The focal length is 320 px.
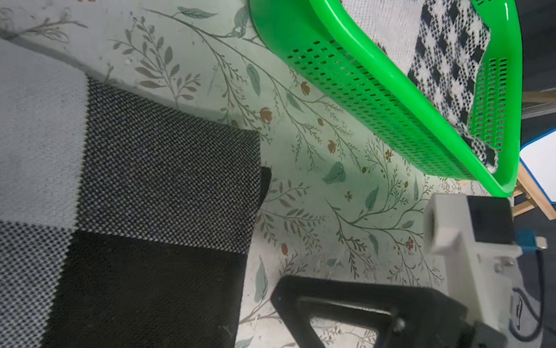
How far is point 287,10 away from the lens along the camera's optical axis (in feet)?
0.702

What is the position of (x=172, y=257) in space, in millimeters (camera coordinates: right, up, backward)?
(-57, -44, -179)

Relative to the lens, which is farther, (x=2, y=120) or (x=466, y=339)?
(x=2, y=120)

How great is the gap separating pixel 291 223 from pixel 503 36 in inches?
15.07

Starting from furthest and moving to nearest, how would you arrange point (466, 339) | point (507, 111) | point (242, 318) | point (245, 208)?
point (507, 111), point (242, 318), point (245, 208), point (466, 339)

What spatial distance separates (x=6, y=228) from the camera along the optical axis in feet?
0.477

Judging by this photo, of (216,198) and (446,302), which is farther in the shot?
(216,198)

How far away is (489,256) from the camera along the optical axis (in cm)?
15.1

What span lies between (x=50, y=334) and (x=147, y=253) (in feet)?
0.162

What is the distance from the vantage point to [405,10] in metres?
0.307

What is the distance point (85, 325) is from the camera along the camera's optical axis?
0.155 m

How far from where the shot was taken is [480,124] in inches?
15.05

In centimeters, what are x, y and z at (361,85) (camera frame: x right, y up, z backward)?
(6.7, 6.4, -24.9)

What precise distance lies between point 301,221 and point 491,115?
291 mm

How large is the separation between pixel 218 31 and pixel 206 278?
162 millimetres

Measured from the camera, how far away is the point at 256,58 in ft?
0.852

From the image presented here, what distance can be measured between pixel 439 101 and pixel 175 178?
0.954 feet

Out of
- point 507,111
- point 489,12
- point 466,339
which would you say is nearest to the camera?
point 466,339

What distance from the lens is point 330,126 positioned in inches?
12.00

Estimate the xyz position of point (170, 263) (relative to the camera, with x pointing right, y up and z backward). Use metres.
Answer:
(-0.058, -0.046, -0.178)

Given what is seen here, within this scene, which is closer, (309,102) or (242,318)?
(242,318)

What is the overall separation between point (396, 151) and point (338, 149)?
0.300 ft

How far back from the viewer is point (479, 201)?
0.166 metres
